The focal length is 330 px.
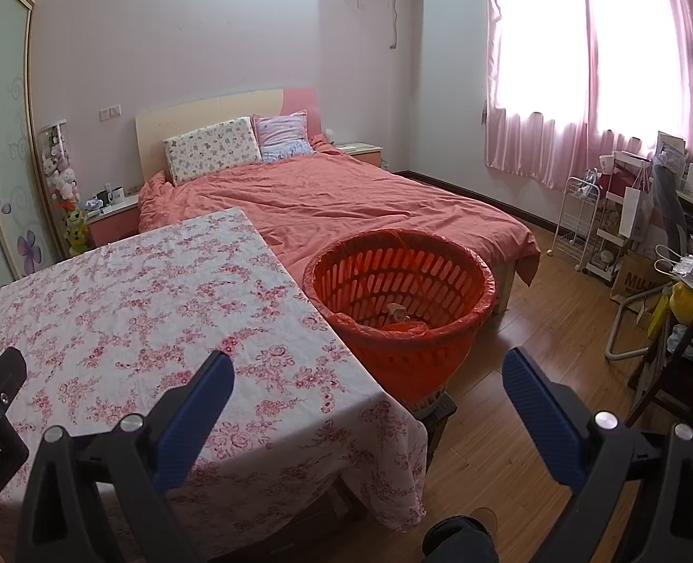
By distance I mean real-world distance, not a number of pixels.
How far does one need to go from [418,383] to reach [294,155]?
2.211 metres

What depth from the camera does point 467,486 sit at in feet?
2.598

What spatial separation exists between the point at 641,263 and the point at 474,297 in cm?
162.3

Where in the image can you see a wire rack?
(580, 220)

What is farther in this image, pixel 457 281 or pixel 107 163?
pixel 107 163

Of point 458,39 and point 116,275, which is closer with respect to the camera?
point 116,275

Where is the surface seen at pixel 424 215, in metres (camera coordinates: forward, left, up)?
(1.278, -0.315, 0.268)

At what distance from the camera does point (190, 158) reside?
194.3 centimetres

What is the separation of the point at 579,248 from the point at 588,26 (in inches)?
63.31

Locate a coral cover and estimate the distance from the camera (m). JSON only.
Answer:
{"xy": [350, 204], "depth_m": 1.426}

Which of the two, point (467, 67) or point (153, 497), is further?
point (467, 67)

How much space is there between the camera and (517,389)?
0.096m

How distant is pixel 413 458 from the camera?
13.96 inches

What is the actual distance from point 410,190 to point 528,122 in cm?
138.3

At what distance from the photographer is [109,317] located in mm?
378

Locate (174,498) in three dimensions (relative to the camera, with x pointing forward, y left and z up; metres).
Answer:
(0.212, 0.156, -0.193)

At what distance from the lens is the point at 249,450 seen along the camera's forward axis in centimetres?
23.6

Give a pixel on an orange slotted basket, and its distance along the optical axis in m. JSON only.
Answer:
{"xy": [399, 311], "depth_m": 0.633}

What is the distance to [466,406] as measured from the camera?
1049mm

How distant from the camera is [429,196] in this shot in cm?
148.1
